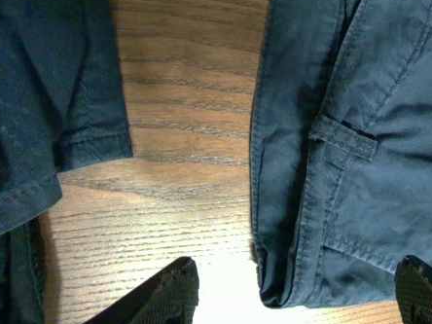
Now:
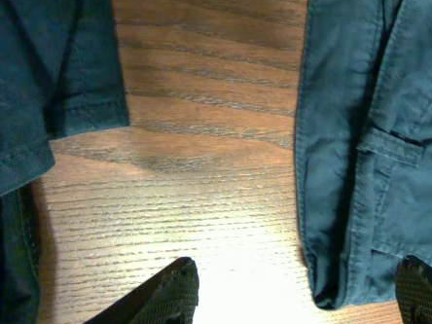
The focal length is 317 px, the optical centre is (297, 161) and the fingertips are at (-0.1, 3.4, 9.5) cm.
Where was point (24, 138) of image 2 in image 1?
[34, 174]
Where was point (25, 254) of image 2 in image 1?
[31, 283]
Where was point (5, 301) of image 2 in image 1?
out of view
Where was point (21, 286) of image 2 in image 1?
[27, 315]
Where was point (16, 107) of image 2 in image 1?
[27, 146]
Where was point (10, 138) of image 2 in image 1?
[21, 175]
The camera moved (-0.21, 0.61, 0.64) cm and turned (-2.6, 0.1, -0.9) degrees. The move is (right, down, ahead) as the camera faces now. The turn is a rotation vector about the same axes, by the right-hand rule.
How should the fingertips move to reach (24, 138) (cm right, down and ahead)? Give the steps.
In image 1: (34, 174)
Lens distortion: small
Corrected for the turn = (34, 174) rotated by (2.6, -0.1, 0.9) degrees = (33, 155)
Shift in y = 155 - 138 = 17 px
Pixels from centre = 155 - 161 = -6 px
Depth = (focal length · move down - pixels from centre · move ahead) / shift = (317 · 0.61 - (-6) · 0.64) / 17 = (193.37 - (-3.84)) / 17 = 197.21 / 17 = 11.6 cm
Right of the camera = (x - centre x) · depth / focal length = (24 - 297) · 11.6 / 317 = -10.0 cm
Down from the camera = (y - centre y) · depth / focal length = (138 - 161) · 11.6 / 317 = -0.8 cm
From the fingertips = (right, down, depth) - fingertips = (-10.0, -0.8, 11.6) - (-0.1, 3.4, 9.5) = (-9.9, -4.2, 2.1) cm
Between the fingers? no
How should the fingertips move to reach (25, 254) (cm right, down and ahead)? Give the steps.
In image 1: (31, 283)
Lens distortion: small
Corrected for the turn = (31, 283) rotated by (2.6, -0.1, 0.9) degrees = (33, 263)
Shift in y = 263 - 254 = 9 px, too small to triangulate
Depth ≈ 13.0 cm
Right of the camera ≈ -11.3 cm
Down from the camera ≈ 3.9 cm
From the fingertips = (right, down, depth) - fingertips = (-11.3, 3.9, 13.0) - (-0.1, 3.4, 9.5) = (-11.2, 0.5, 3.5) cm
Between the fingers? no
